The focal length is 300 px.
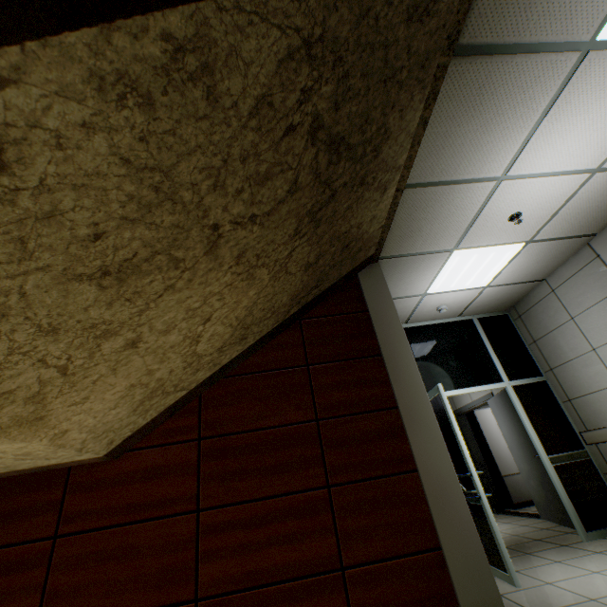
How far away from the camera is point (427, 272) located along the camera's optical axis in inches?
159

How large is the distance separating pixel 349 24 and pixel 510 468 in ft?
29.4

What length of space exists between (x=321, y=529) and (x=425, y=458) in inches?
38.8

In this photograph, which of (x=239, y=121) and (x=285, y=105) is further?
(x=285, y=105)

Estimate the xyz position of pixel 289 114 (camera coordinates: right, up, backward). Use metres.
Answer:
(-0.06, 0.86, -1.37)

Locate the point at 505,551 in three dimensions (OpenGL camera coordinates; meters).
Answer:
(2.01, -2.46, -3.01)

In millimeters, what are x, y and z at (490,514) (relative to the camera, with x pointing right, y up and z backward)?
(1955, -2203, -3168)

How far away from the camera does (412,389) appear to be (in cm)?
277

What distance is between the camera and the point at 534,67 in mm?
2061

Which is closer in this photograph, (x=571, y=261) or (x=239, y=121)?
(x=239, y=121)

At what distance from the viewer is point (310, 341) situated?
3.03m

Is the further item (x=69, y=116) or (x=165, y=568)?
(x=165, y=568)

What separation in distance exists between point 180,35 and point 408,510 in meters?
3.01

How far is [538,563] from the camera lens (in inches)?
133

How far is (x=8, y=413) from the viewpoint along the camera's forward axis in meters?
1.41

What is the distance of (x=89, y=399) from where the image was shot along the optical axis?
1.74 m

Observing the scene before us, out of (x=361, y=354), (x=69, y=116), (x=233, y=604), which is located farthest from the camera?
(x=361, y=354)

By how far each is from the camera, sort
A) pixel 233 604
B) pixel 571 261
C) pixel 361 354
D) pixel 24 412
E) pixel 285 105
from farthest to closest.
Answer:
pixel 571 261 > pixel 361 354 > pixel 233 604 > pixel 24 412 > pixel 285 105

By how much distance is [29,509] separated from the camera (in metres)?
2.26

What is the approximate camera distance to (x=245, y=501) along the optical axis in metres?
2.32

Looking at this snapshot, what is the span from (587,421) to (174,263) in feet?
19.1

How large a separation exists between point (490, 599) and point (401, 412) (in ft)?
4.19

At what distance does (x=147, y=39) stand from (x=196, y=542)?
9.26 ft
